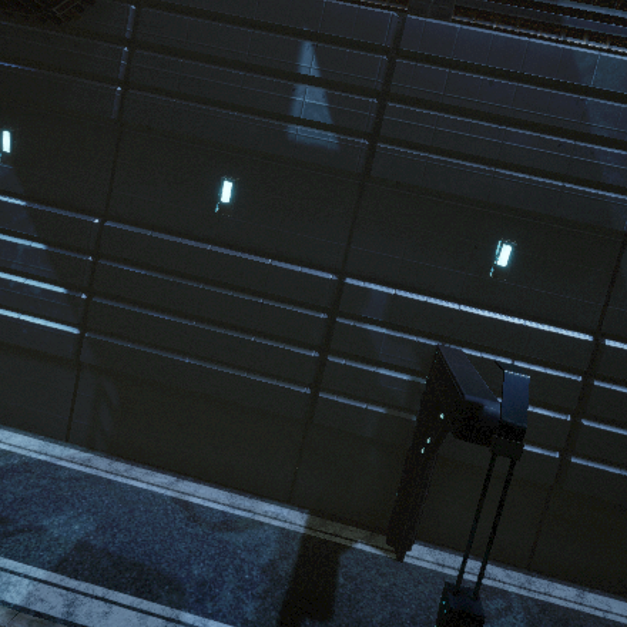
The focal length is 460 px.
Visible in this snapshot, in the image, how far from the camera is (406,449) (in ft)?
37.0

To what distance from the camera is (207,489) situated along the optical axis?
39.1 ft

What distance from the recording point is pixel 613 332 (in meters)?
10.1

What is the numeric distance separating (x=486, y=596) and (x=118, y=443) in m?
9.43

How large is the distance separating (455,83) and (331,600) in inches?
431

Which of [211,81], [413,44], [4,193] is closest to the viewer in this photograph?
[413,44]

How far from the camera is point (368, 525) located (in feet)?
38.9

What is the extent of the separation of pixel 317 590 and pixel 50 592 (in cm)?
472

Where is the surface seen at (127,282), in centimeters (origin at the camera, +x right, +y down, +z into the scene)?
(-450, -80, 1135)

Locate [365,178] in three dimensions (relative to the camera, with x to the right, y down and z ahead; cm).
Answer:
(126, -322, 1051)

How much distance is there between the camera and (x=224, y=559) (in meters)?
9.84

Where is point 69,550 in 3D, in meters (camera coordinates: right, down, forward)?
(-4.57, 4.42, 9.29)

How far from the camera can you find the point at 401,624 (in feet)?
30.0

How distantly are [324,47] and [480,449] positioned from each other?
989cm

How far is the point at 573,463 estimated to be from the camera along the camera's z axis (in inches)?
415

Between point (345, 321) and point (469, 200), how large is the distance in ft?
13.0

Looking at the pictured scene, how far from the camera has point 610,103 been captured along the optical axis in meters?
9.10

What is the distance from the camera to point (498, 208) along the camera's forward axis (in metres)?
9.99

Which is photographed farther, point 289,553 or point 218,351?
point 218,351

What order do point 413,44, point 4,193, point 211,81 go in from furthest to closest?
point 4,193
point 211,81
point 413,44

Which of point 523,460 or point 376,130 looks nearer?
point 376,130

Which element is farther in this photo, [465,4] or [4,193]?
[4,193]

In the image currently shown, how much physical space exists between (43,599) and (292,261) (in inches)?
304
